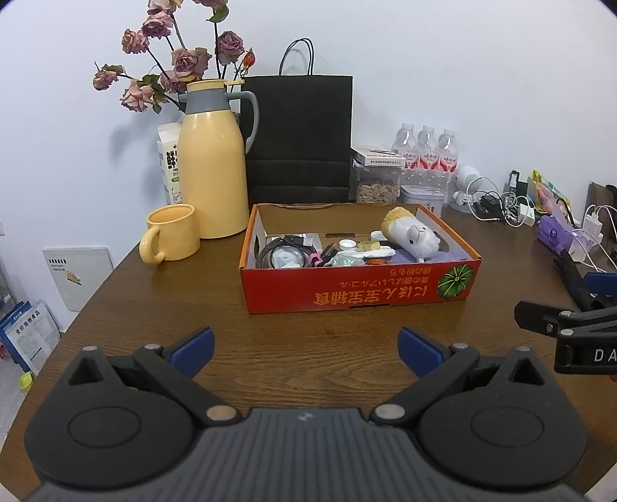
**Question:** open gripper how much for the white plush toy seen at (401, 227), in millimeters? Reply in plain English.
**Answer:** The real-world width of the white plush toy seen at (401, 227) is close to 45 mm.

**Question:** So how far away from us is the yellow mug in this picture, in millimeters? Reply in plain English.
**Answer:** From the viewpoint of this photo, the yellow mug is 451 mm away.

**Question:** How far would I have to move to get from the box seen at (270, 290) to the white plush toy seen at (401, 227) in a straight line, in millimeters? Reply in plain English.
**Answer:** Measured in 3D, the distance from the box seen at (270, 290) to the white plush toy seen at (401, 227) is 217 mm.

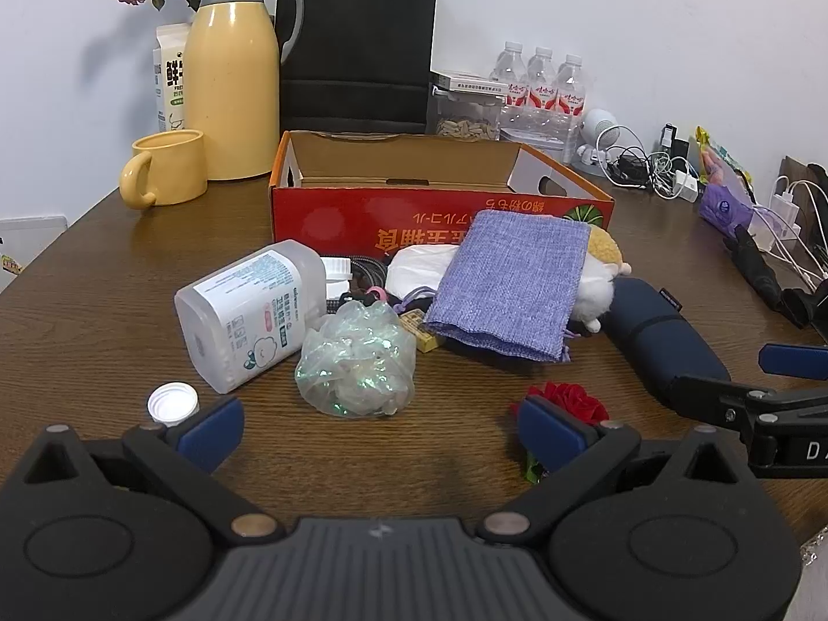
**Question:** open gripper how much for the lilac cloth pouch seen at (507, 289), in millimeters? Reply in plain English.
**Answer:** The real-world width of the lilac cloth pouch seen at (507, 289) is close to 90 mm.

**Question:** So how far away from us is the lilac cloth pouch seen at (507, 289) in this picture, in millimeters? Reply in plain English.
**Answer:** From the viewpoint of this photo, the lilac cloth pouch seen at (507, 289) is 274 mm away.

**Question:** How far would I have to move to get from the lilac cloth pouch seen at (507, 289) to the white cap seen at (171, 404) in a straight line, in millimeters? Reply in plain English.
**Answer:** Measured in 3D, the distance from the lilac cloth pouch seen at (507, 289) to the white cap seen at (171, 404) is 217 mm.

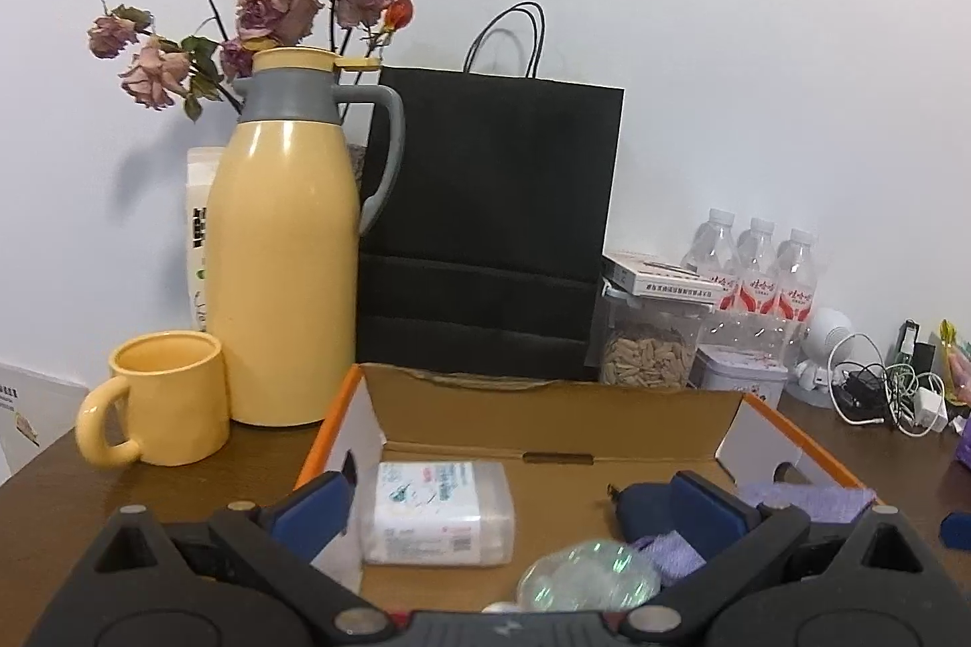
**Question:** open gripper how much for the white container seen at (432, 514), in millimeters? Reply in plain English.
**Answer:** The real-world width of the white container seen at (432, 514) is close to 81 mm.

**Question:** So how far away from us is the white container seen at (432, 514) in this picture, in millimeters? Reply in plain English.
**Answer:** From the viewpoint of this photo, the white container seen at (432, 514) is 246 mm away.

**Question:** How far would I have to move to get from the white container seen at (432, 514) to the white adapter seen at (931, 414) in a straight line, in millimeters? Reply in plain English.
**Answer:** Measured in 3D, the distance from the white container seen at (432, 514) to the white adapter seen at (931, 414) is 715 mm.

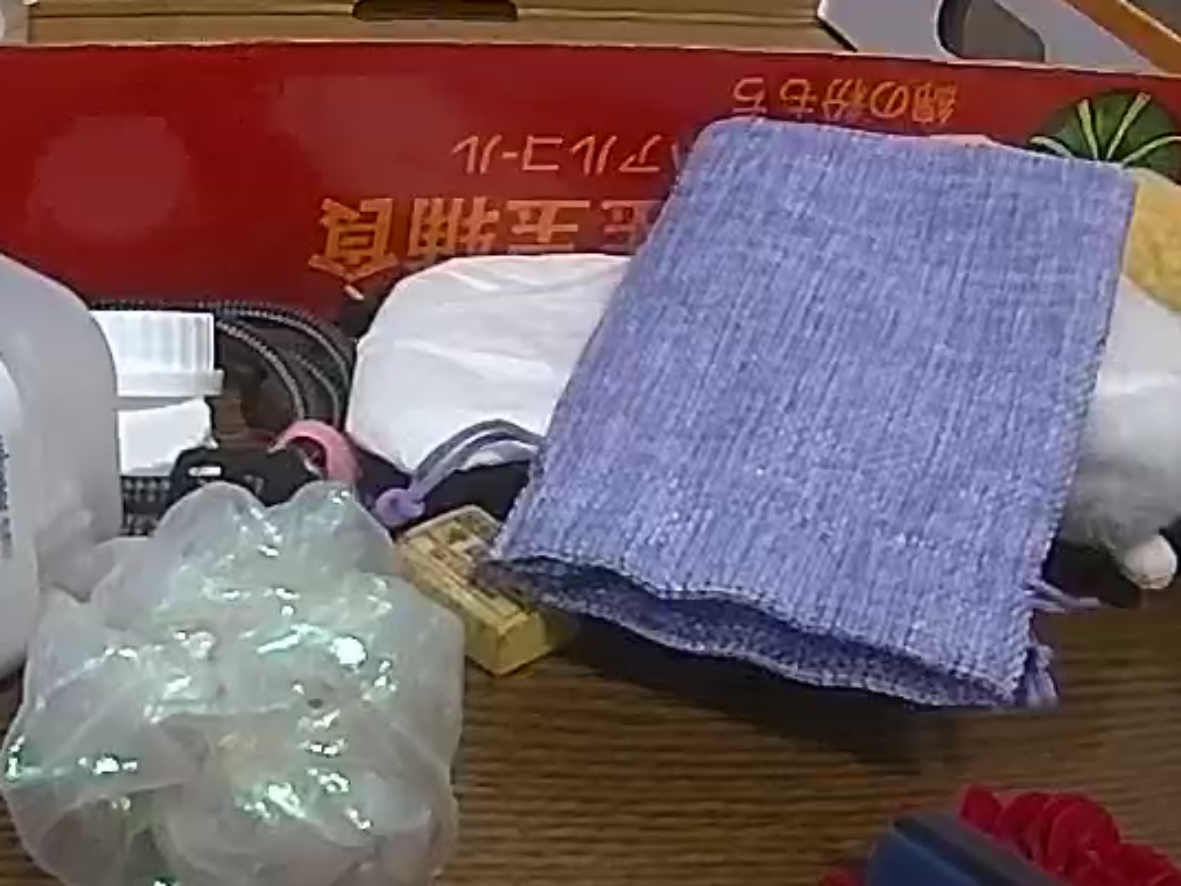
**Question:** So how far away from us is the red cardboard box in this picture, in millimeters? Reply in plain English.
**Answer:** From the viewpoint of this photo, the red cardboard box is 333 mm away.

**Question:** How far would I have to move to get from the lilac cloth pouch seen at (816, 428) to the plush toy seen at (1157, 397) in a straight line, in millimeters? Reply in plain English.
**Answer:** Measured in 3D, the distance from the lilac cloth pouch seen at (816, 428) to the plush toy seen at (1157, 397) is 68 mm.

